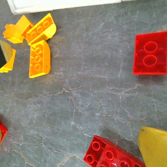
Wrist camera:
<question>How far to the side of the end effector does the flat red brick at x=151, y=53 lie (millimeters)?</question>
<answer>Right 88 millimeters.</answer>
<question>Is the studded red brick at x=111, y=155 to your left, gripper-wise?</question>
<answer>No.</answer>
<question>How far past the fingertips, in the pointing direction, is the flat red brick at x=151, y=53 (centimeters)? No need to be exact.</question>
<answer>8 centimeters.</answer>
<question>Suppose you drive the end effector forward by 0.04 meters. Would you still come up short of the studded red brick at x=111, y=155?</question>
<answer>No.</answer>
